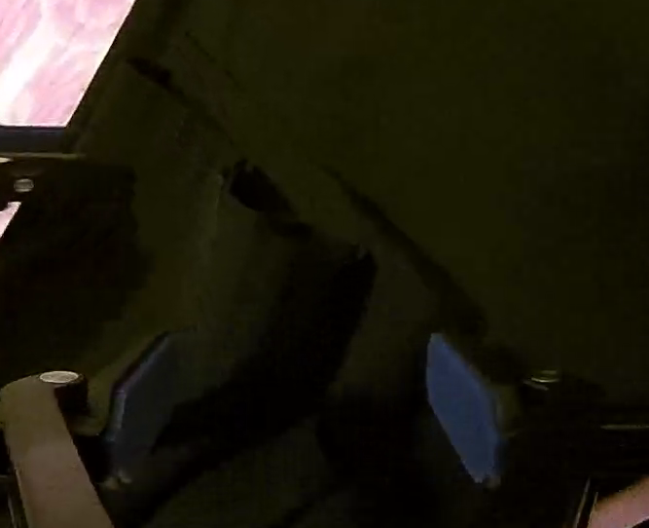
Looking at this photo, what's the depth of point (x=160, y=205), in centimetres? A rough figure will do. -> Its depth is about 27 cm.
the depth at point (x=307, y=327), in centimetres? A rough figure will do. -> Its depth is about 21 cm.
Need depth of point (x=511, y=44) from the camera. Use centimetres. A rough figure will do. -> I'd estimate 17 cm.
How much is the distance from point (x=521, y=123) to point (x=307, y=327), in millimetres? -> About 83 mm.
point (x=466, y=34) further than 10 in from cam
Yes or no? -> No.
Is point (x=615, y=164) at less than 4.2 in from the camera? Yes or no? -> No.
